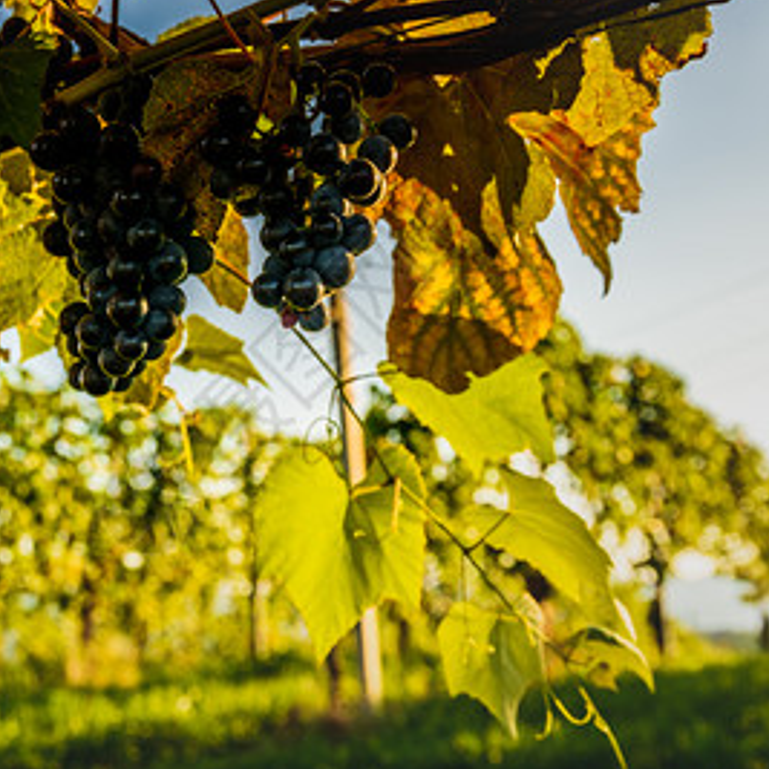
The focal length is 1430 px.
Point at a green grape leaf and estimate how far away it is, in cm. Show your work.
Position in the image: (332, 545)
Edges: (275, 465), (375, 603)
Span in pixels = √((375 - 275)² + (603 - 465)²) = 170 px
Real span ≈ 10.1 cm
Distance from the camera = focal length · real span / span in pixels = 1430 · 10.1 / 170 = 85.0 cm
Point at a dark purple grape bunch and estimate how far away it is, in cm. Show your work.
Position in the image: (116, 240)
Edges: (102, 96), (131, 384)
Span in pixels = √((131 - 102)² + (384 - 96)²) = 289 px
Real span ≈ 14.3 cm
Distance from the camera = focal length · real span / span in pixels = 1430 · 14.3 / 289 = 70.8 cm
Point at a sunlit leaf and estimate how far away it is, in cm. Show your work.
Position in the image: (462, 292)
Edges: (419, 182), (491, 370)
Span in pixels = √((491 - 419)² + (370 - 182)²) = 201 px
Real span ≈ 10.4 cm
Distance from the camera = focal length · real span / span in pixels = 1430 · 10.4 / 201 = 74.0 cm
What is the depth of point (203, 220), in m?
0.73
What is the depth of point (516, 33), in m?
0.67
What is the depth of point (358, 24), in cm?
69.0
